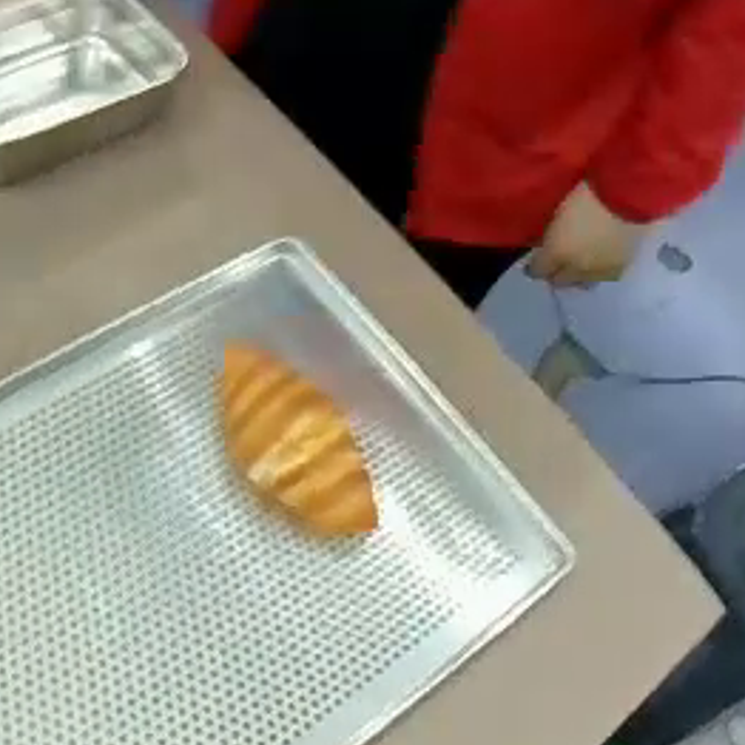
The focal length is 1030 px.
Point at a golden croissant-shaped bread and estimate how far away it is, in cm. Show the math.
Location: (291, 447)
Opposite edges: (221, 372), (374, 525)
Size in pixels = √((374 - 221)² + (525 - 372)²) = 216 px
True size ≈ 13.5 cm
Depth = focal length · true size / size in pixels = 1030 · 13.5 / 216 = 64.4 cm
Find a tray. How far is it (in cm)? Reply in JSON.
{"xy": [58, 590], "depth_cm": 58.4}
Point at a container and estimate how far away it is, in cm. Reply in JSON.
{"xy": [38, 81], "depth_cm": 75.1}
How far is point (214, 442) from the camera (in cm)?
65.0
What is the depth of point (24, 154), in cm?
67.6
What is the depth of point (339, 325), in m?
0.71
